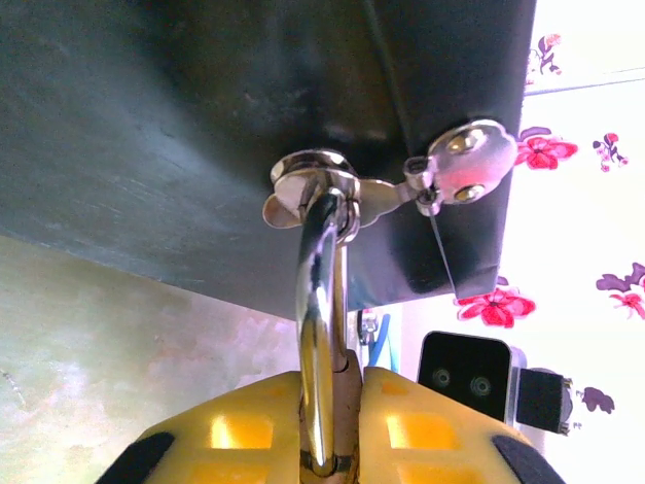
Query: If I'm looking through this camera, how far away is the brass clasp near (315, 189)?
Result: Roughly 70mm
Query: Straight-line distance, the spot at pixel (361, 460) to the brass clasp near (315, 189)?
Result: Roughly 43mm
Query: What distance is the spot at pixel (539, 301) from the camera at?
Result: Roughly 614mm
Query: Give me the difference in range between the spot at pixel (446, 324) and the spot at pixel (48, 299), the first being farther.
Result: Roughly 535mm
